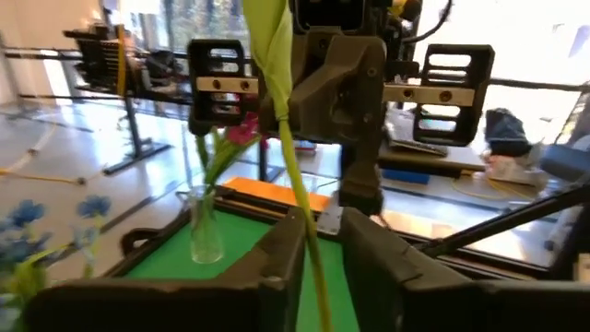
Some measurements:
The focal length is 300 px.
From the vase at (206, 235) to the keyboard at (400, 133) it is 71.6 cm.
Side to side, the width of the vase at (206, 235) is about 4.5 cm.
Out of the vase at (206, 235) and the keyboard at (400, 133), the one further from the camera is the keyboard.
